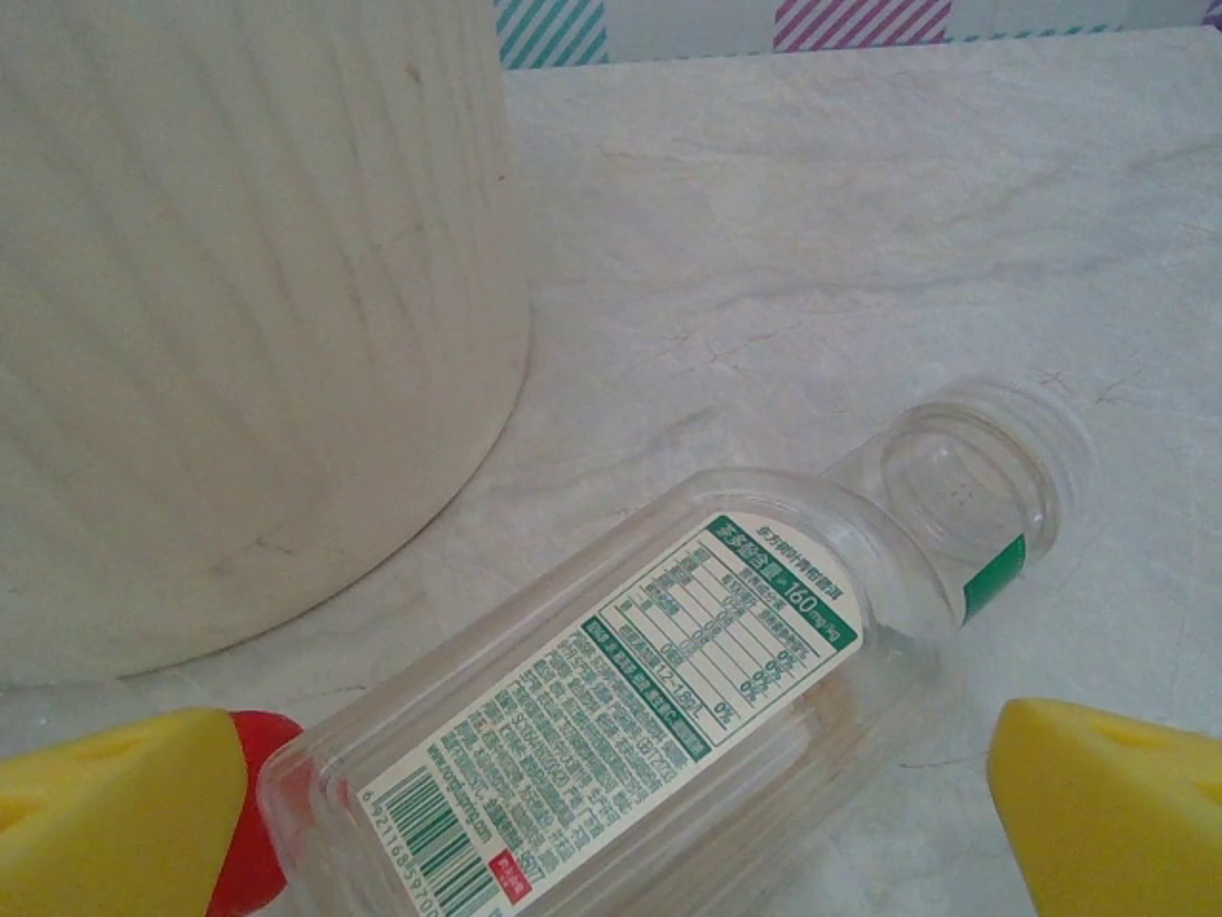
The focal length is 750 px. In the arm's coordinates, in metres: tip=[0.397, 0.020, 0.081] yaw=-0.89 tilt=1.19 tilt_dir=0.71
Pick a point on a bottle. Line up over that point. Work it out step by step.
Bottle: pixel (625, 744)
Where the gripper would land: (619, 773)
Offset right in the picture: about 0.000 m
Offset up in the picture: about 0.004 m
Picture right, in the arm's axes = (cos(yaw), sin(yaw)) = (cos(-0.89), sin(-0.89)) = (0.629, -0.777)
Picture up, in the arm's axes = (-sin(yaw), cos(yaw)) = (0.777, 0.629)
Move = offset right * picture right + offset up * picture up = 0.000 * (0.629, -0.777) + 0.004 * (0.777, 0.629) = (0.003, 0.003) m
Goal = tip + move = (0.397, 0.020) + (0.003, 0.003) = (0.400, 0.023) m
Length of the move = sqrt(0.003^2 + 0.003^2) = 0.004 m
Already lined up (within 0.02 m)? 0.004 < 0.02, so yes
